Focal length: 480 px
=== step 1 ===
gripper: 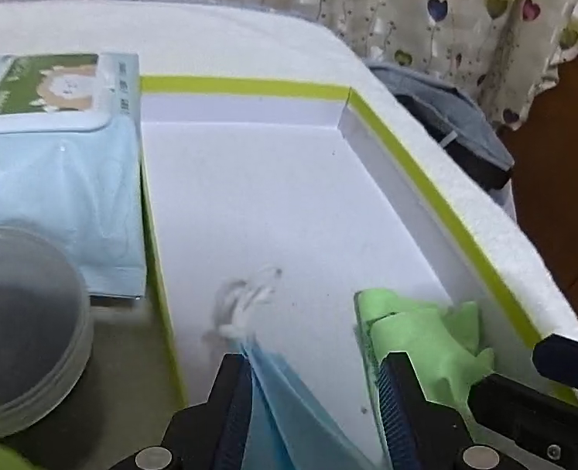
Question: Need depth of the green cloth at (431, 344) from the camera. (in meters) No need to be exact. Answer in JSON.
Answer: {"result_m": 0.19}

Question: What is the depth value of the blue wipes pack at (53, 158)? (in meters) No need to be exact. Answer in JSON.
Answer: {"result_m": 0.16}

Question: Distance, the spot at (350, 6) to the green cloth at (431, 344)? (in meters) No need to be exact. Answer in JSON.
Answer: {"result_m": 0.73}

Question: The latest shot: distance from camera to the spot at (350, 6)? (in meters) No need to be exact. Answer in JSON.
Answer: {"result_m": 0.77}

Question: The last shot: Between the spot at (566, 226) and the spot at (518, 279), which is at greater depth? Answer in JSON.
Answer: {"result": "spot at (566, 226)"}

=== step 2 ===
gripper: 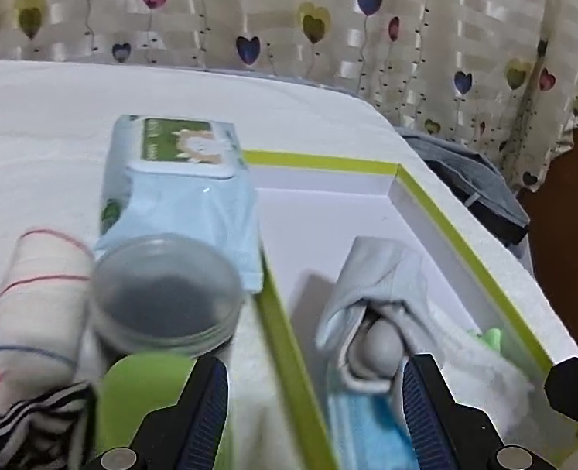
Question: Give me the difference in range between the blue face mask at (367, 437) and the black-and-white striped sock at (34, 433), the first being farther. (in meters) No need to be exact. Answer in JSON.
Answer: {"result_m": 0.04}

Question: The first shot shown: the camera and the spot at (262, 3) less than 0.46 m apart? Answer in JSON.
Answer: {"result": false}

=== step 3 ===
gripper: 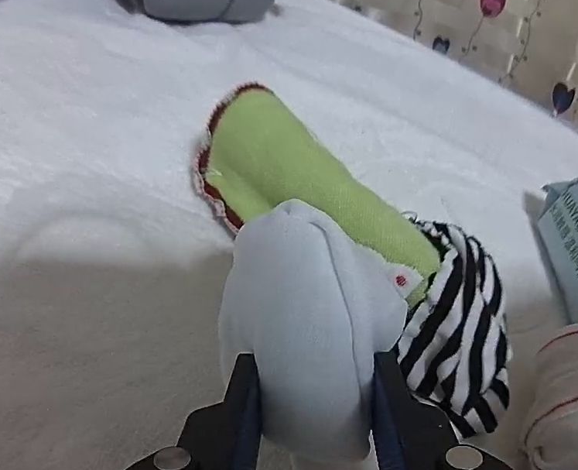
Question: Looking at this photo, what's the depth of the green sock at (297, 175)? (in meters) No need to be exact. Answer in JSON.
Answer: {"result_m": 0.17}

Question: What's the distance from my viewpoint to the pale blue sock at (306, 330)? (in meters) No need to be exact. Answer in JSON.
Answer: {"result_m": 0.11}

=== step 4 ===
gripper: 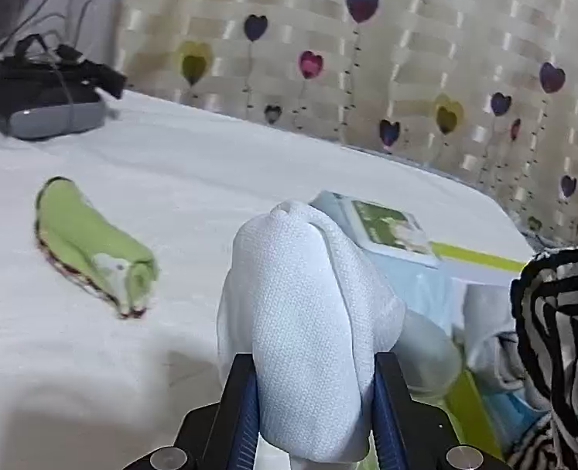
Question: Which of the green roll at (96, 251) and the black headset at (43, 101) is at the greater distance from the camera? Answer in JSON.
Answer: {"result": "black headset"}

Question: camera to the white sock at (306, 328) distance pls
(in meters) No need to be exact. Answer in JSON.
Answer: {"result_m": 0.11}

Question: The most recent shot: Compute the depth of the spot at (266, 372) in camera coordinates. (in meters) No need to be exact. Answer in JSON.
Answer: {"result_m": 0.11}

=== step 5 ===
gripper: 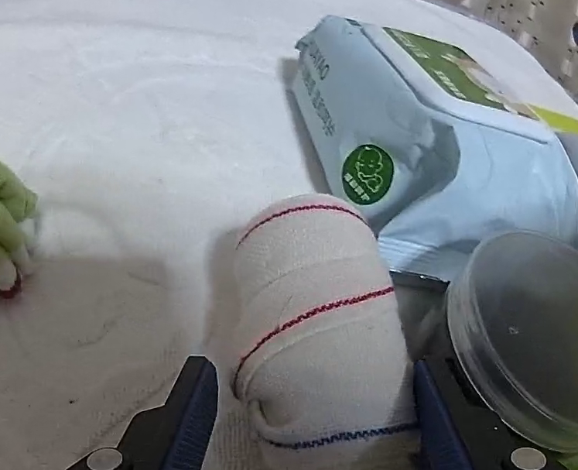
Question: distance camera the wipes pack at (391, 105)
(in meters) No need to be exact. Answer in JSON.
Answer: {"result_m": 0.17}

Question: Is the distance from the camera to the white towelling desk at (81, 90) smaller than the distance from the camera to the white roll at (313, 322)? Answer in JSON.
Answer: {"result": false}

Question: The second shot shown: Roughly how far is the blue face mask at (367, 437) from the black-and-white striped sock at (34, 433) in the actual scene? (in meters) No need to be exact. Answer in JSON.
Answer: {"result_m": 0.14}

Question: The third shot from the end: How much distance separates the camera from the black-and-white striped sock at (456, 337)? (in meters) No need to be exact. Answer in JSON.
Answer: {"result_m": 0.15}

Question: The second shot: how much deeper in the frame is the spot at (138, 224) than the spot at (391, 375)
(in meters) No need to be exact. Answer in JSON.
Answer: {"result_m": 0.05}

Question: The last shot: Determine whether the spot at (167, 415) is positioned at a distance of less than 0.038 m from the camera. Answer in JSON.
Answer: {"result": false}

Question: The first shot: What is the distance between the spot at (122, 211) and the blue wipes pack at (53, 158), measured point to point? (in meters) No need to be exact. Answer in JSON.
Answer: {"result_m": 0.03}

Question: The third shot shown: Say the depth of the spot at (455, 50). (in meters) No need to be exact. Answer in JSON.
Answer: {"result_m": 0.65}

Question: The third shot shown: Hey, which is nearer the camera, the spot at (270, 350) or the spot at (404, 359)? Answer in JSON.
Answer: {"result": "spot at (270, 350)"}

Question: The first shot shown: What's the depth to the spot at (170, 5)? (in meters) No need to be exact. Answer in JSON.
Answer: {"result_m": 0.47}

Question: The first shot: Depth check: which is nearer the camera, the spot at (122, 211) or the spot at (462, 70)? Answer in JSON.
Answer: {"result": "spot at (122, 211)"}

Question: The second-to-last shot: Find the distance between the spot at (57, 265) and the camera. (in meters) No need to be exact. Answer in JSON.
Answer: {"result_m": 0.31}

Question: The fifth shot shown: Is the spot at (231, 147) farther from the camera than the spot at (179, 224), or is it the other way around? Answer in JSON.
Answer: {"result": "spot at (231, 147)"}

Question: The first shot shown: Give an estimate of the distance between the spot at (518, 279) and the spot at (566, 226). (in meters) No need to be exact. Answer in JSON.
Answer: {"result_m": 0.79}

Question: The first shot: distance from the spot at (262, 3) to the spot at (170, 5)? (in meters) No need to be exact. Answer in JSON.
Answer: {"result_m": 0.28}

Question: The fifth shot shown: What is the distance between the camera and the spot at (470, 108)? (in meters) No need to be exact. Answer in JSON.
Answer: {"result_m": 0.16}

